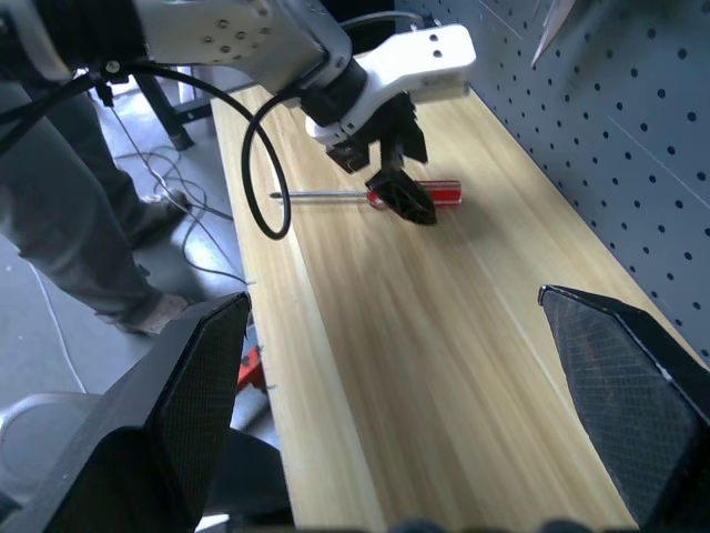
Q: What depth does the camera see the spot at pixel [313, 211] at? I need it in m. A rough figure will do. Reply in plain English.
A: Looking through the camera, the spot at pixel [313, 211] is about 0.42 metres away.
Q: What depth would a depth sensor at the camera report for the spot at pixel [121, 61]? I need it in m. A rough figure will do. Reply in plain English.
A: The distance between the lens and the spot at pixel [121, 61] is 0.23 metres.
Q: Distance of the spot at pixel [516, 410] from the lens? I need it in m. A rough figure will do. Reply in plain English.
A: Seen from the camera, the spot at pixel [516, 410] lies at a depth of 0.29 metres.
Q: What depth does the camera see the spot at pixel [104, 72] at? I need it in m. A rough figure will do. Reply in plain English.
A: The scene depth at the spot at pixel [104, 72] is 0.23 metres.
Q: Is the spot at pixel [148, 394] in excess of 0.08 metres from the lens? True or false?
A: false
